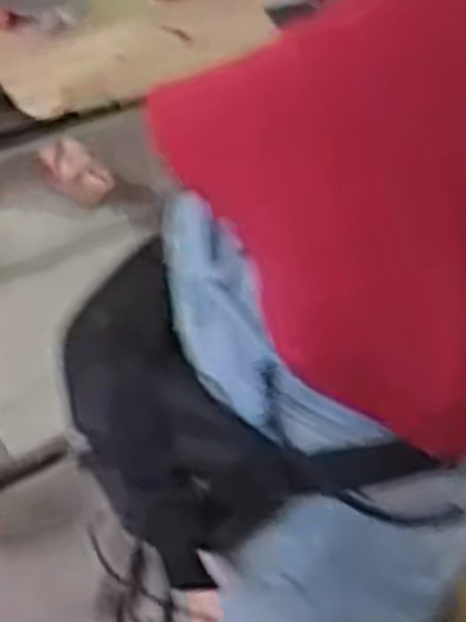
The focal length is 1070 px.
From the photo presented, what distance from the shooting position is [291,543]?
2.279 ft

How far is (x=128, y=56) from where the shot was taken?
1.048 meters

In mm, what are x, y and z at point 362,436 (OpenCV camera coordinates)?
(74, 72, 622)

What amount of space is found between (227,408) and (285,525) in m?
0.092

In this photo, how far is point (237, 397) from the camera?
653 millimetres

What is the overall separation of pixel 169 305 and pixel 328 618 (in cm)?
23.5

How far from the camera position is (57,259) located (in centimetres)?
221.3

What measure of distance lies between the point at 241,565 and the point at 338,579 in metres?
0.068

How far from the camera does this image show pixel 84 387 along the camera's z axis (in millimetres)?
719

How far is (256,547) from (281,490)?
6.3 cm

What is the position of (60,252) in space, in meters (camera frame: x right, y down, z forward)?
(-0.358, -0.121, 2.208)

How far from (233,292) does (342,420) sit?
0.368 ft

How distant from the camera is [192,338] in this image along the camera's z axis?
708 millimetres

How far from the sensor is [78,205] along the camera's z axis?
216.7cm

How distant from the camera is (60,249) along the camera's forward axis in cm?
220.0

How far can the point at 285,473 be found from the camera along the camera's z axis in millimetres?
653

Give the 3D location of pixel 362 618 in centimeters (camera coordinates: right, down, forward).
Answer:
(8.5, 20.3, 72.0)
